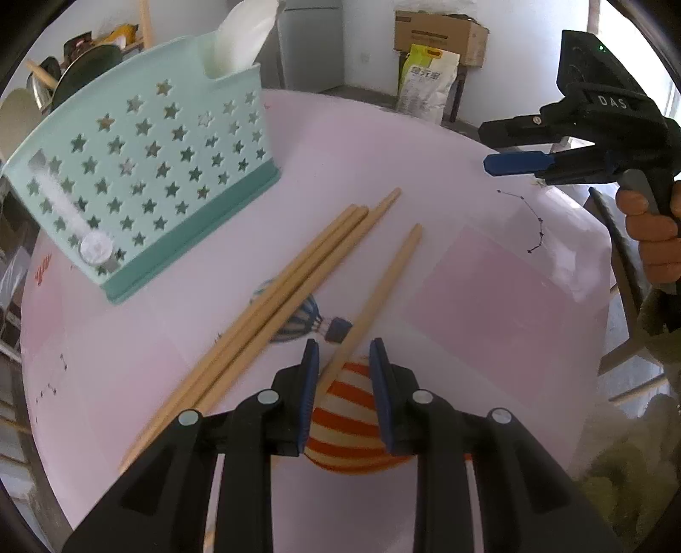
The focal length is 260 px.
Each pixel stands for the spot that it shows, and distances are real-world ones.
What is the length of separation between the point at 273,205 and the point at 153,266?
9.8cm

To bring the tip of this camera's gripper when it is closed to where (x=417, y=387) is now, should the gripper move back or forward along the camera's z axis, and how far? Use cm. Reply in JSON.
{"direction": "back", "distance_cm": 5.0}

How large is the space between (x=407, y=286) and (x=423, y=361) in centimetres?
4.3

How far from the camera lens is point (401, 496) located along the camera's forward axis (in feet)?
0.28

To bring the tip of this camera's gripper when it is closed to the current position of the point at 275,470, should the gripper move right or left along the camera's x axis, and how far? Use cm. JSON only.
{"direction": "left", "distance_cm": 2.9}

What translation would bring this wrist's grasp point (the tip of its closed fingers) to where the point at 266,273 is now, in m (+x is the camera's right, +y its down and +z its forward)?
(-0.043, -0.042, 0.017)

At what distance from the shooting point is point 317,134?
23.9 cm

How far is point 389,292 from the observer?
0.14 m

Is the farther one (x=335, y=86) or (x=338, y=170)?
(x=335, y=86)

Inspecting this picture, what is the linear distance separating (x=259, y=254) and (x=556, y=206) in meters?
0.28

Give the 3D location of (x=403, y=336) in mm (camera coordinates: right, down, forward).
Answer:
(31, 25, 126)

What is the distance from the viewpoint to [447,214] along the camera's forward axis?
17.2cm

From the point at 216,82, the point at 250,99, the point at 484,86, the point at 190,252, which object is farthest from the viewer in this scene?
the point at 484,86

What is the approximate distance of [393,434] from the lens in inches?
2.52

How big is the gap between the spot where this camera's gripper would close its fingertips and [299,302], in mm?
34

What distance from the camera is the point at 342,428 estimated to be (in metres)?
0.10

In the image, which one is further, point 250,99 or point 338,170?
point 338,170

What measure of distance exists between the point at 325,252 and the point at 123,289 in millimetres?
145

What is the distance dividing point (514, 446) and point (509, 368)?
77mm

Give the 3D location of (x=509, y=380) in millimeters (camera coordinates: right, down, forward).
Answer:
(88, 50, 109)

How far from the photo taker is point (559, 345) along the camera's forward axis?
0.12 metres

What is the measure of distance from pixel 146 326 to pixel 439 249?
19.2 cm

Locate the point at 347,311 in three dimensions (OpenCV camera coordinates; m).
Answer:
(0.003, 0.013, 0.134)

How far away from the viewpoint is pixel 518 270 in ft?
0.48

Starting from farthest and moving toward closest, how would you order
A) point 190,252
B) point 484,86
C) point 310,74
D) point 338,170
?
1. point 310,74
2. point 484,86
3. point 338,170
4. point 190,252

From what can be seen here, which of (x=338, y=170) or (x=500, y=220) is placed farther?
(x=338, y=170)

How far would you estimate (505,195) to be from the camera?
7.34 inches
